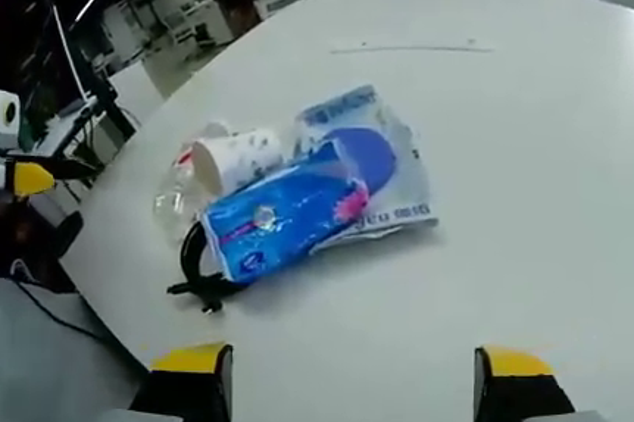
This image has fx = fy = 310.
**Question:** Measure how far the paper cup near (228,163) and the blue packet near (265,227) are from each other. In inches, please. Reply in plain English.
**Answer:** roughly 3.2in

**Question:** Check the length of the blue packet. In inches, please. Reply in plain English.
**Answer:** Somewhere around 5.3in.

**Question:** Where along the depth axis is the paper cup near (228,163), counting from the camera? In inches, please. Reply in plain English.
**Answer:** I'd estimate 10.8in.

